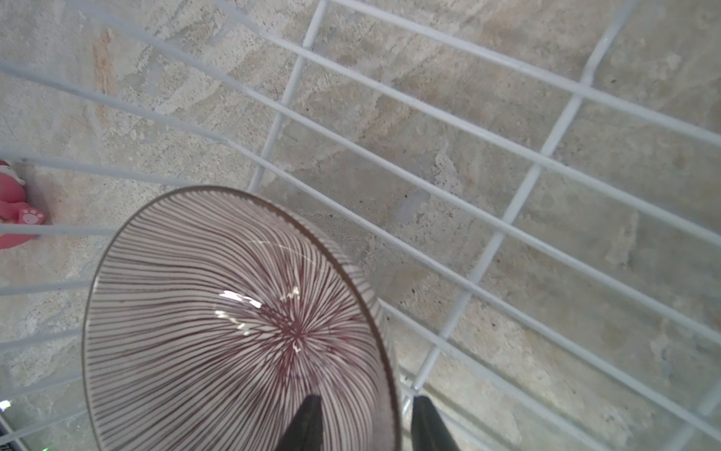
Q: What's the range from the camera to the point at (55, 67)? Reply in plain English.
A: Estimated at 23.6 centimeters.
Q: Compare the depth of the point at (509, 357) and the point at (63, 35). Which is farther? Reply in plain English.
A: I'd go with the point at (63, 35).
Q: how far away is the point at (495, 356) from the camera in this shot
Reply in plain English.
A: The depth is 14.3 centimeters.
Q: Is the point at (663, 205) in excess of 19 centimeters from the lens?
A: No.
Q: If I'm looking through this camera, how far away is the point at (609, 252)? Reply in plain English.
A: Its depth is about 12.6 centimeters.
Q: Range to the point at (655, 27)? Reply in plain English.
A: I'd say 11.9 centimeters.
Q: need distance the point at (63, 35) to the point at (55, 67)
Reply in plain English.
A: Estimated: 2.2 centimeters.
